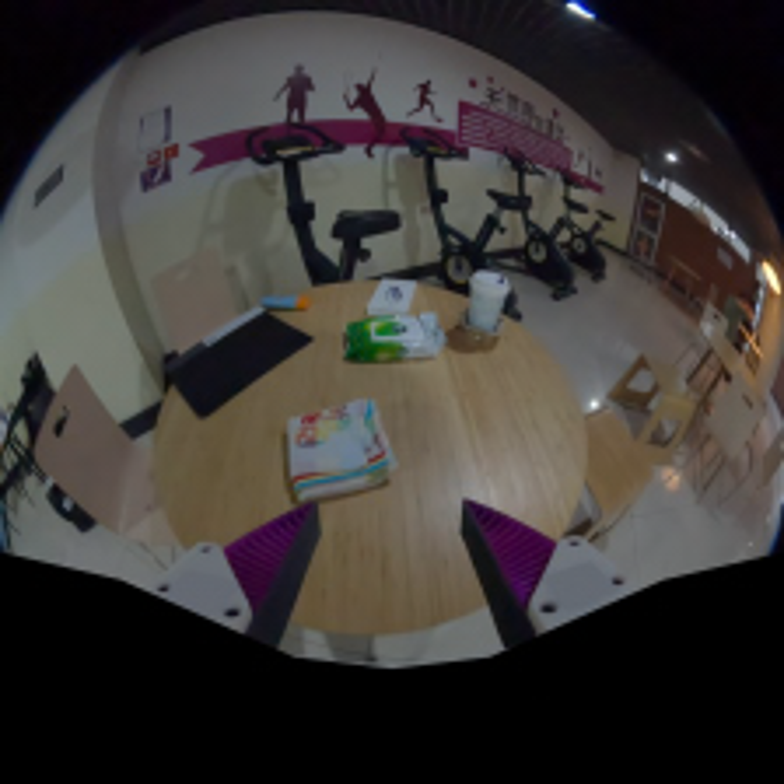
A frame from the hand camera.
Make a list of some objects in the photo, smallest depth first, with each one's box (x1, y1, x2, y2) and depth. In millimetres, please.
1. black folder: [168, 312, 312, 416], 608 mm
2. white paper cup: [469, 270, 511, 332], 620 mm
3. green wipes package: [343, 312, 444, 364], 647 mm
4. white card: [368, 280, 416, 315], 812 mm
5. wooden chair: [570, 410, 651, 539], 848 mm
6. black exercise bike: [245, 122, 399, 287], 1056 mm
7. wooden chair: [150, 248, 238, 354], 1167 mm
8. black exercise bike: [399, 130, 525, 318], 2059 mm
9. black exercise bike: [490, 147, 578, 301], 2804 mm
10. black exercise bike: [550, 172, 616, 284], 3409 mm

